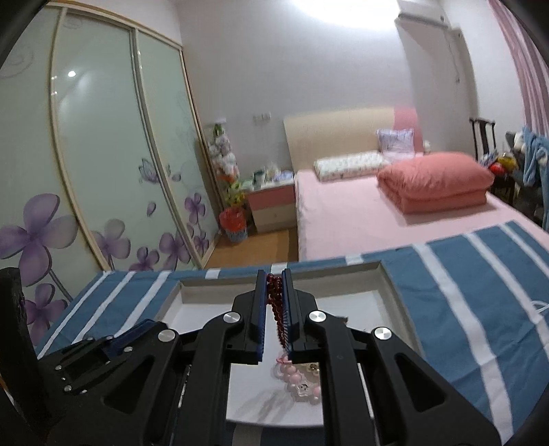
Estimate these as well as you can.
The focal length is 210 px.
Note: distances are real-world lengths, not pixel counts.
How far would I have to move to get from pixel (150, 154) to pixel (316, 117) in a straight line?
That's roughly 153cm.
How far does the camera sit from pixel (228, 125)?
Close to 202cm.
which one is more distant pixel (107, 157) or pixel (368, 201)
Farther: pixel (368, 201)
Which is closer to where the photo was taken from, pixel (150, 154) or pixel (316, 117)?
Pixel (150, 154) is nearer.
Estimate the camera's range to pixel (119, 249).
Pixel (119, 249) sits about 94cm away.
What is the depth value of pixel (258, 60)?
Depth: 169cm.
Could you work out the distance between pixel (228, 125) and pixel (107, 157)?
139cm or so.
